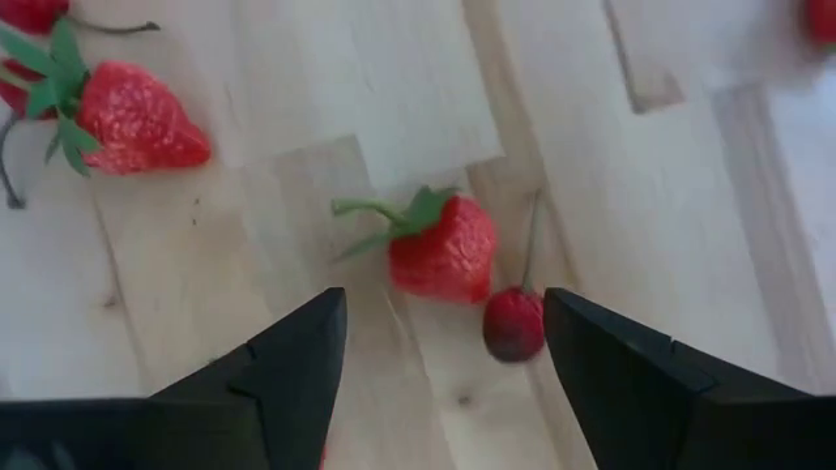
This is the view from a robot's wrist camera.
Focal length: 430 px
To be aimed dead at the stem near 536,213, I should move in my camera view up.
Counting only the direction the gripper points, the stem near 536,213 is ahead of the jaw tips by 3 centimeters.
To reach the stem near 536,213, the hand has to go right.
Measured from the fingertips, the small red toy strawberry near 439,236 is 2 centimeters away.
